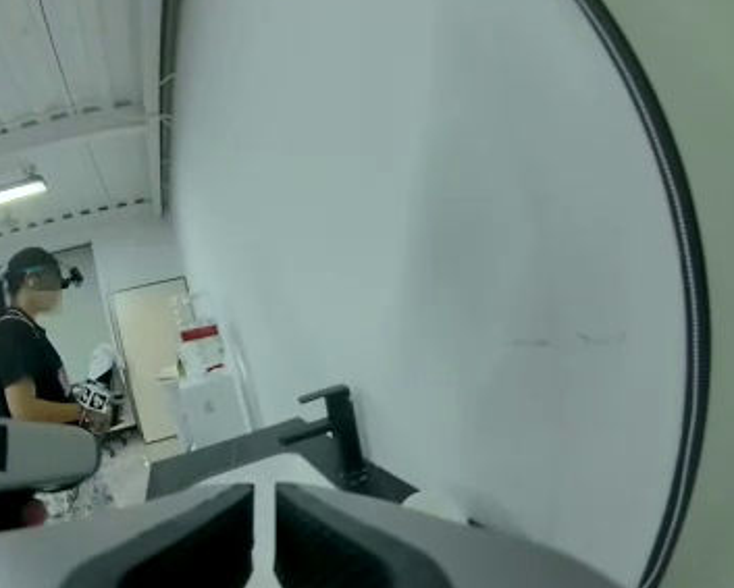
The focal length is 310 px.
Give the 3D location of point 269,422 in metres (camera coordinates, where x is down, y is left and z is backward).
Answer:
(0.558, 0.398, -1.235)

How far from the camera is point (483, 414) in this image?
0.379 metres

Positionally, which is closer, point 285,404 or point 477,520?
point 477,520

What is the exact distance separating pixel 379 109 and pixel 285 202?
35.5 centimetres

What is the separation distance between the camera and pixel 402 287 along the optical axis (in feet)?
1.512

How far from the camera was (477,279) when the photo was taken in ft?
1.189

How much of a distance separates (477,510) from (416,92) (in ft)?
1.770

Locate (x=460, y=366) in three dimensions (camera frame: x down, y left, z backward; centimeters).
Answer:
(8.8, -11.9, -39.9)

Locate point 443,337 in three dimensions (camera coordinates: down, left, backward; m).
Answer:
(0.054, -0.099, -0.414)

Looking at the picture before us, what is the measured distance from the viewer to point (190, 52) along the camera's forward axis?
3.680ft

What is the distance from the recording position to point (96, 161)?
6.680 feet

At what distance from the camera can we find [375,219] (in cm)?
47.5

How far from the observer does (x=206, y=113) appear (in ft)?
3.578

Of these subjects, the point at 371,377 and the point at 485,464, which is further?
the point at 371,377

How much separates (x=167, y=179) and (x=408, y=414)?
332.0cm

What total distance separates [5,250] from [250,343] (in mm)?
3812

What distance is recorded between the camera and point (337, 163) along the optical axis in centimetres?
51.6

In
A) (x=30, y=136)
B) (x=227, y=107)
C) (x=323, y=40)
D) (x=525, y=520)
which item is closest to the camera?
(x=525, y=520)

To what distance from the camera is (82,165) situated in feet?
6.461

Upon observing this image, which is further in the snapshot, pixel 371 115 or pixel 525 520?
pixel 371 115

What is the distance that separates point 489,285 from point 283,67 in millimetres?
581

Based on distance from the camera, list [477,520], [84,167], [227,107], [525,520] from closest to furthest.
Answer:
[525,520] < [477,520] < [227,107] < [84,167]

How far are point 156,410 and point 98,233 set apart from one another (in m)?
2.257
